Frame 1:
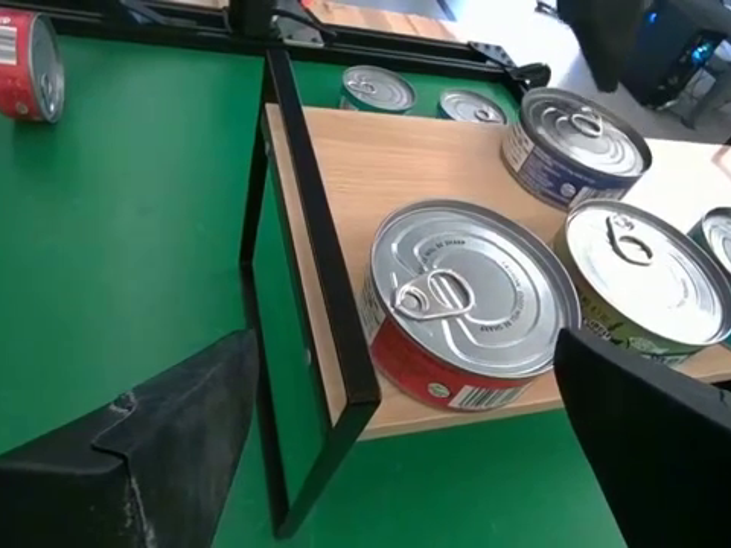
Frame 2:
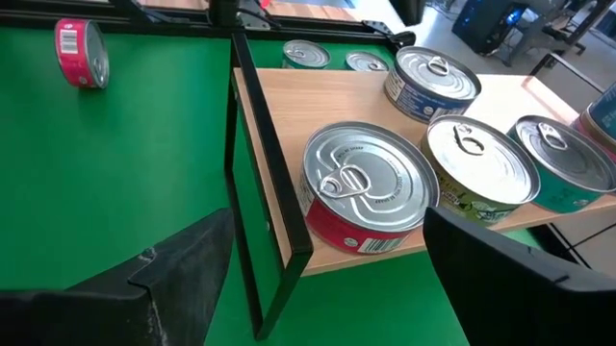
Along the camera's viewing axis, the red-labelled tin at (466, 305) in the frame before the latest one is 183 mm out.
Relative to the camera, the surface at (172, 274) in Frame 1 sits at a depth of 369 mm.
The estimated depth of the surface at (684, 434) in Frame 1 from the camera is 70 mm.
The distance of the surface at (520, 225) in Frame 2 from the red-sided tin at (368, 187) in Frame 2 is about 139 mm.
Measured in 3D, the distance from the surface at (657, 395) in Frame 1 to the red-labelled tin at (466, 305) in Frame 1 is 108 mm.
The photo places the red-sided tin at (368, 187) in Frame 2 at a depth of 181 mm.
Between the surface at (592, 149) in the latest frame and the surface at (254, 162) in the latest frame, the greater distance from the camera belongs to the surface at (592, 149) in the latest frame.
